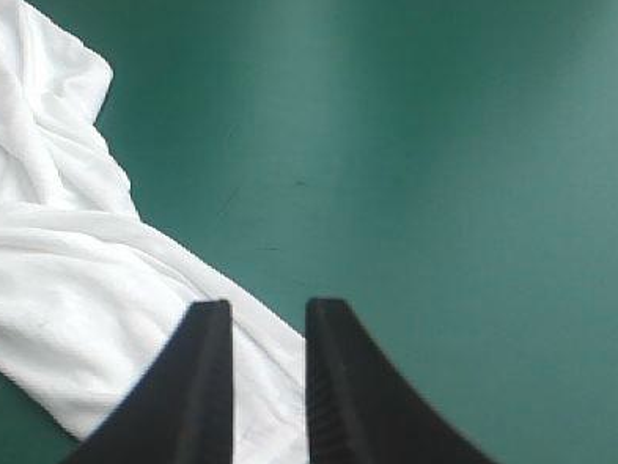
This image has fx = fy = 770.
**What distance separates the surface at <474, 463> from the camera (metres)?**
The camera is 0.079 m from the surface at <474, 463>.

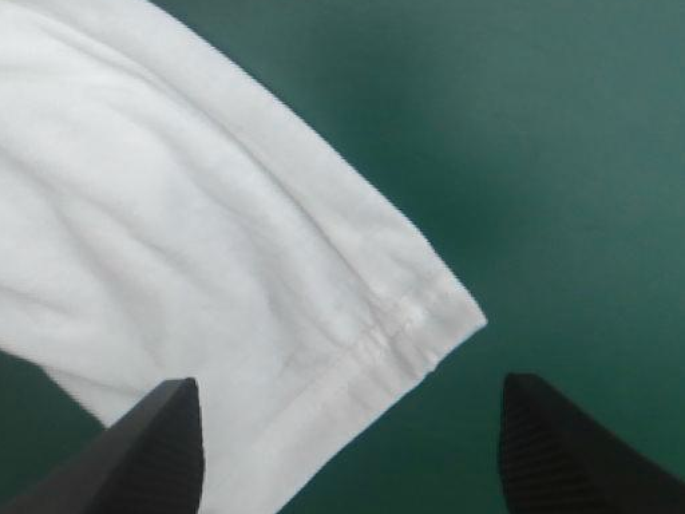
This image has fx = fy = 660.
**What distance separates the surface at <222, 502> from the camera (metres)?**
The camera is 0.189 m from the surface at <222, 502>.

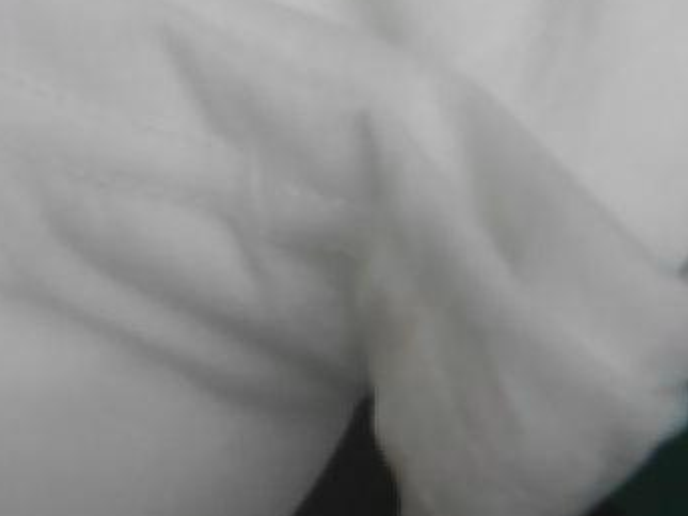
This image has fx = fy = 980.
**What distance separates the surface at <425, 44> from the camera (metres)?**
The camera is 0.107 m from the surface at <425, 44>.

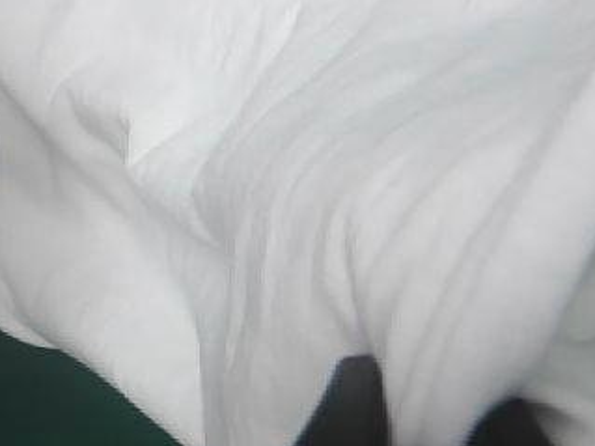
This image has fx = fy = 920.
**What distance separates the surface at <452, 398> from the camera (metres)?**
The camera is 0.100 m from the surface at <452, 398>.

